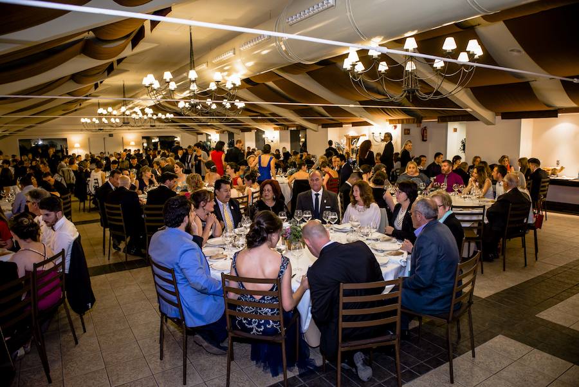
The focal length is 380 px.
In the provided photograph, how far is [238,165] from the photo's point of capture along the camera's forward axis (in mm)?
9445

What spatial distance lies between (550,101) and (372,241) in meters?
7.71

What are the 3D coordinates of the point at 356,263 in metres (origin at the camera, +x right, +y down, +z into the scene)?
(0.45, 0.47, 2.59)

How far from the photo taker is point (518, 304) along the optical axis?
4.15m

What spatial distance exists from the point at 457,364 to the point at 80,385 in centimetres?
302

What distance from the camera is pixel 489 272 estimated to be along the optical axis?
5.12 metres

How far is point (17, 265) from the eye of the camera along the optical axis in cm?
302

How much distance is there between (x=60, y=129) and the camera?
21.9 m

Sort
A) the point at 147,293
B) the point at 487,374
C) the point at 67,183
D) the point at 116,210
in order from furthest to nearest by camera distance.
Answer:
the point at 67,183, the point at 116,210, the point at 147,293, the point at 487,374

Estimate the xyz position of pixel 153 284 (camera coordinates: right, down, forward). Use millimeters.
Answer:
(-1780, 1187, 4965)

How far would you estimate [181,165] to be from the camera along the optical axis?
29.8 feet

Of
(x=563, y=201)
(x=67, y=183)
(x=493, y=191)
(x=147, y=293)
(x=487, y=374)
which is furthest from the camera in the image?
(x=67, y=183)

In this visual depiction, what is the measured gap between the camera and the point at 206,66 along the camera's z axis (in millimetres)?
7477

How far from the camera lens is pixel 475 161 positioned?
9.84m

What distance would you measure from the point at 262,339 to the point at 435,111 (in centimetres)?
1046

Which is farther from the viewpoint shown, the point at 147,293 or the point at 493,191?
the point at 493,191

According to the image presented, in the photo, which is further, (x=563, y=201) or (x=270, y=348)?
(x=563, y=201)

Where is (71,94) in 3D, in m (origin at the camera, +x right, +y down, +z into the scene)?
(-5.94, -2.68, 10.32)

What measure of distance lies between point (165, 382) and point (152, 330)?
914 millimetres

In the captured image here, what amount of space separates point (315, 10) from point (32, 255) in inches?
141

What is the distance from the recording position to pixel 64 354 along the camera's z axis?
3.41m

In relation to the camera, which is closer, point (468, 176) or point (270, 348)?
point (270, 348)

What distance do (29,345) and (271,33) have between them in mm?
3476
